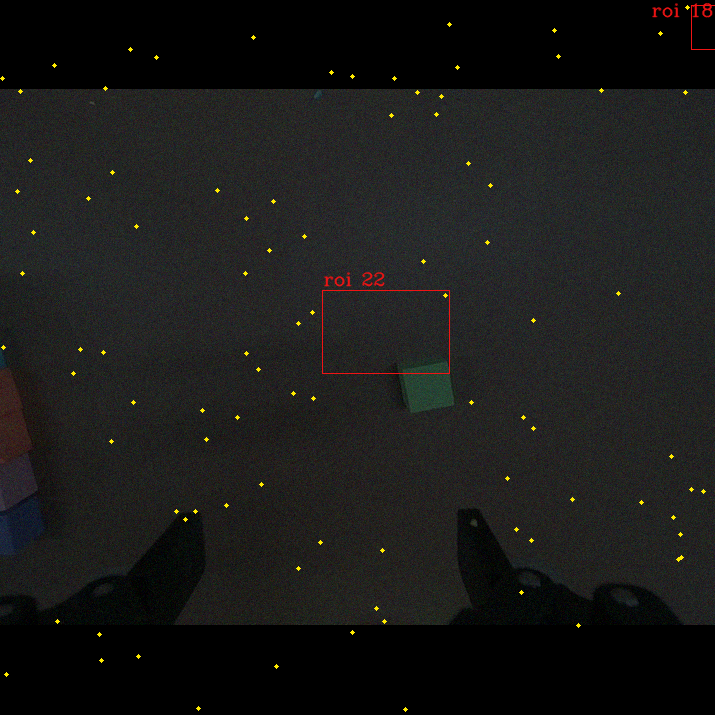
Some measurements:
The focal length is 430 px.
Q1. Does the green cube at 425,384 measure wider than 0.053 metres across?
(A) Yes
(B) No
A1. A

